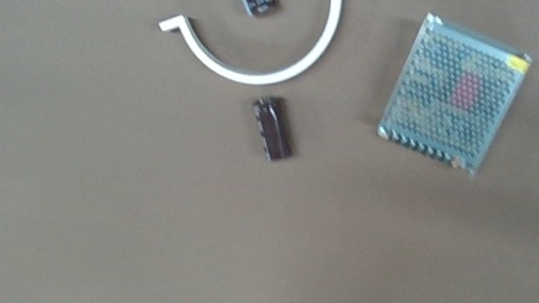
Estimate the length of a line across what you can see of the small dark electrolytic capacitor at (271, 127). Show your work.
Real span ~ 6.2 cm
Edges: (266, 98), (278, 158)
Span in the image = sqrt((278 - 266)**2 + (158 - 98)**2) = 61 px
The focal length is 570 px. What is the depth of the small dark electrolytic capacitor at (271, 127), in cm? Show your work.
Depth = focal length * real span / span in the image = 570 * 6.2 / 61 = 57.9 cm
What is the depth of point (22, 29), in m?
0.585
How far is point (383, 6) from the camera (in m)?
0.555
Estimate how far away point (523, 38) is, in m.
0.553
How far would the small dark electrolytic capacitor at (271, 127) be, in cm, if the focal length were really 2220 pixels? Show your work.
Depth = focal length * real span / span in the image = 2220 * 6.2 / 61 = 225.6 cm
